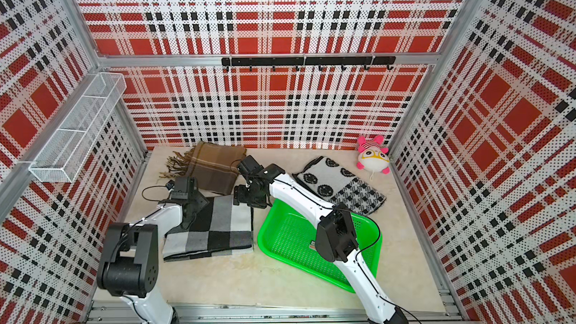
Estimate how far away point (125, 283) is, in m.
0.47
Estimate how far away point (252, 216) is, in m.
1.01
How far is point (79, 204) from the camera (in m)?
0.83
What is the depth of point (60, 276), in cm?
75.5
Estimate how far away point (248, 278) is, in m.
0.87
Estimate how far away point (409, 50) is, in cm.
90.9
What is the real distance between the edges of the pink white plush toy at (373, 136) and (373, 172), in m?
0.19
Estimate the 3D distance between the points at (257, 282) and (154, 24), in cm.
89.6
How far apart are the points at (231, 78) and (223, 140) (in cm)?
33.2
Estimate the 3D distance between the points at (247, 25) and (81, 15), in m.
0.52
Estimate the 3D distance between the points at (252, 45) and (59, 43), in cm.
57.8
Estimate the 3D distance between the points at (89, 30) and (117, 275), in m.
0.80
